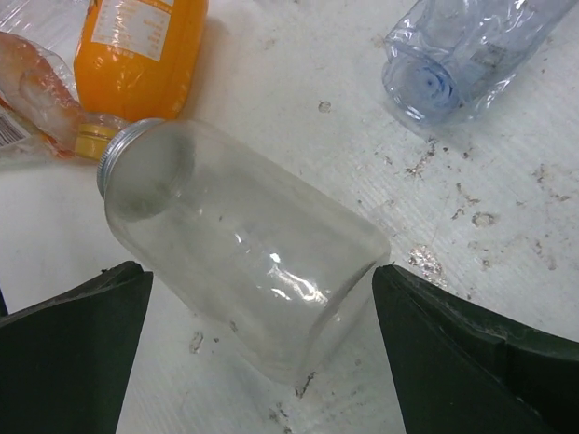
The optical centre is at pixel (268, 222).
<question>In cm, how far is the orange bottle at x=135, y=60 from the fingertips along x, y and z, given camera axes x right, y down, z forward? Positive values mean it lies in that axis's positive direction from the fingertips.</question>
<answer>(-6.5, -10.2, 5.7)</answer>
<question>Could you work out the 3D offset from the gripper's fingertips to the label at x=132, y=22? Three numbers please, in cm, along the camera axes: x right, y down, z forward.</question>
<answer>(-6.6, -12.1, 5.6)</answer>
